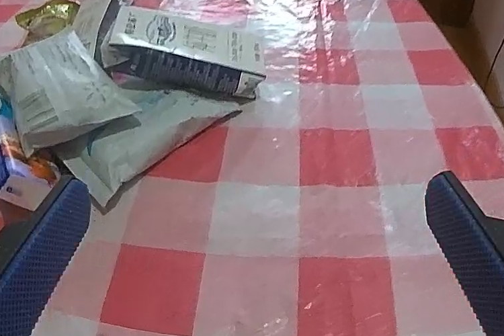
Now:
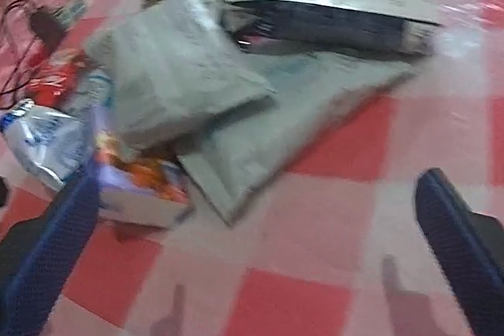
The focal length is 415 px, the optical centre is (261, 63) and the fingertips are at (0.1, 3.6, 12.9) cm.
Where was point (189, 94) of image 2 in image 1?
[77, 109]
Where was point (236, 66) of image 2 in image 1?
[113, 93]
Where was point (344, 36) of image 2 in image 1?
[192, 79]
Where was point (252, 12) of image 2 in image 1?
[124, 54]
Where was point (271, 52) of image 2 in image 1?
[134, 87]
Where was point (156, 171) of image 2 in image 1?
[46, 167]
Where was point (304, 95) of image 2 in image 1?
[160, 119]
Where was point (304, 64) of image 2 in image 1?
[160, 98]
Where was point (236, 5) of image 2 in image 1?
[113, 47]
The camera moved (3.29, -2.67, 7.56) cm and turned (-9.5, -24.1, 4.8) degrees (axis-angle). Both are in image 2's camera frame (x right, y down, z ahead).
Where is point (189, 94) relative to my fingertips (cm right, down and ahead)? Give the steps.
Same point in image 1: (77, 109)
Lens distortion: too large to triangulate
Estimated depth ≈ 22.1 cm
Right of the camera = (x − centre x) × depth / focal length = (189 − 261) × 22.1 / 415 = -3.8 cm
Down from the camera = (y − centre y) × depth / focal length = (94 − 63) × 22.1 / 415 = 1.7 cm
From the fingertips = (right, down, depth) − fingertips = (-3.8, 1.7, 22.1) − (0.1, 3.6, 12.9) = (-3.9, -1.9, 9.2) cm
Between the fingers? no
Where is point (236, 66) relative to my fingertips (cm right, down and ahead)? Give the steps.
Same point in image 1: (113, 93)
Lens distortion: too large to triangulate
Estimated depth ≈ 23.2 cm
Right of the camera = (x − centre x) × depth / focal length = (236 − 261) × 23.2 / 415 = -1.4 cm
Down from the camera = (y − centre y) × depth / focal length = (66 − 63) × 23.2 / 415 = 0.2 cm
From the fingertips = (right, down, depth) − fingertips = (-1.4, 0.2, 23.2) − (0.1, 3.6, 12.9) = (-1.5, -3.4, 10.3) cm
Between the fingers? no
